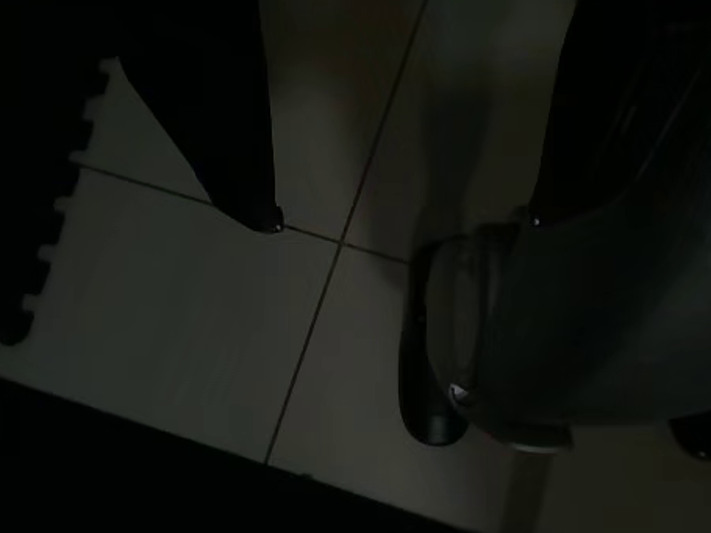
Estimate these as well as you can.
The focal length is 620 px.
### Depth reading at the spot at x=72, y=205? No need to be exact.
694 mm

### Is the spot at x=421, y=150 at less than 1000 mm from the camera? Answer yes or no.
yes

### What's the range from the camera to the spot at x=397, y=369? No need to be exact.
624 mm

